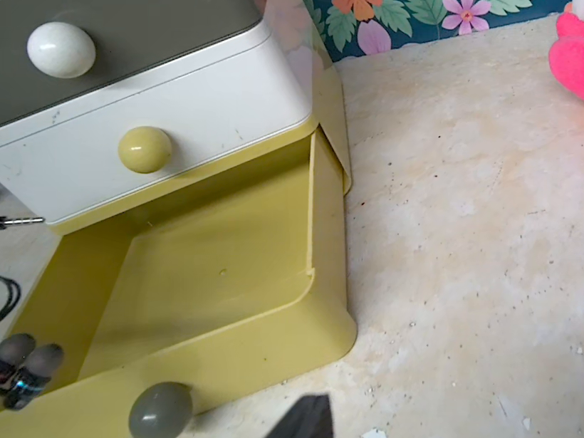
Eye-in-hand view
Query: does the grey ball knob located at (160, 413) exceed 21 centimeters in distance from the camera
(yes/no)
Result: yes
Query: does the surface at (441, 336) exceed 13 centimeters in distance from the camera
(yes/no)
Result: yes
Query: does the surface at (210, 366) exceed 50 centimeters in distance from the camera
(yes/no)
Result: no
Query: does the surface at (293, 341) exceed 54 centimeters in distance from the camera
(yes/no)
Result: no
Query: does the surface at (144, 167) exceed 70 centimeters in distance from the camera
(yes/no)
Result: no
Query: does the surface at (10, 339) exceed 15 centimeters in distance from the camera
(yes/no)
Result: yes
